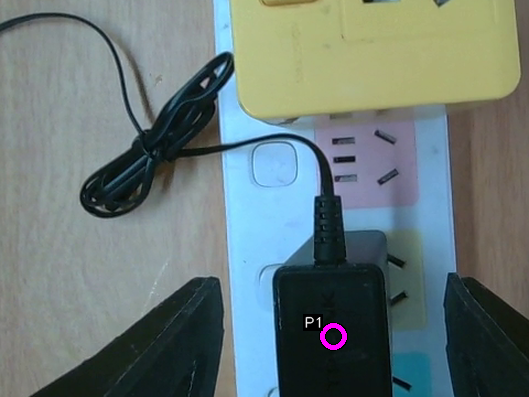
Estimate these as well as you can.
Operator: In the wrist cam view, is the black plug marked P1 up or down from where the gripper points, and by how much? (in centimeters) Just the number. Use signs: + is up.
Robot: -0.9
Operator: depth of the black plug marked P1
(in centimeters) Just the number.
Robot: 9.8
